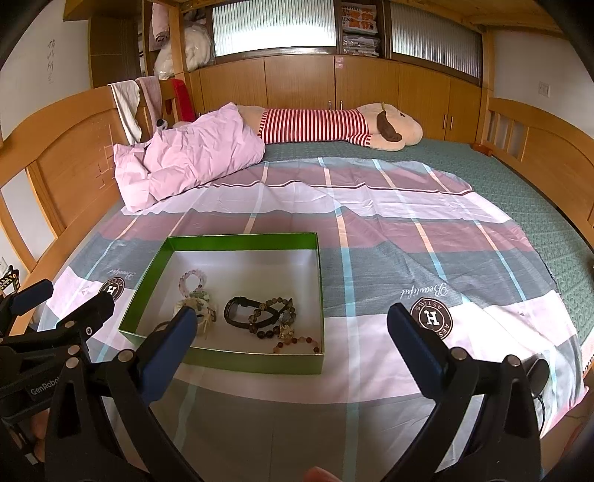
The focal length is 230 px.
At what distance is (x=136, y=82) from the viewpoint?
59.4 cm

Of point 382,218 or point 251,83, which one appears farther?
point 251,83

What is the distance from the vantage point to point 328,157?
0.79 m

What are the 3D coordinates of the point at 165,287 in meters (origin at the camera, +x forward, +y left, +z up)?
(0.362, 0.232, -0.084)

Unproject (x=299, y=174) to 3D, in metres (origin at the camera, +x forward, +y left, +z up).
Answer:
(0.710, -0.017, 0.213)

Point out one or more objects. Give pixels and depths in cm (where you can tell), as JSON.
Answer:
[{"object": "amber bead string", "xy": [297, 343]}, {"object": "box", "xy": [241, 237], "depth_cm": 37.3}, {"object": "black band", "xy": [241, 315]}]

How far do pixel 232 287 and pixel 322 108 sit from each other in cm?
115.1

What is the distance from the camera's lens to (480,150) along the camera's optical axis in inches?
41.10

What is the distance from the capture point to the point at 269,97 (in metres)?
1.09

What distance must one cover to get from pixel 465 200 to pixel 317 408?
0.70m

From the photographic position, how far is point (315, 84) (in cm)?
103.7

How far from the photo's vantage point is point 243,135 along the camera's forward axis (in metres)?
0.74

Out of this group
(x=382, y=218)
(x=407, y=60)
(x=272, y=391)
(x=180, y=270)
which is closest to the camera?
(x=272, y=391)

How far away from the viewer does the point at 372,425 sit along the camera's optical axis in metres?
0.19

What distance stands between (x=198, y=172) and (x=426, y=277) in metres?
0.68

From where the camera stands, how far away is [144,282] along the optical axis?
302mm

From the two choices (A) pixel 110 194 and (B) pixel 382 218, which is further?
(A) pixel 110 194

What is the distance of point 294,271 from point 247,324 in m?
0.13
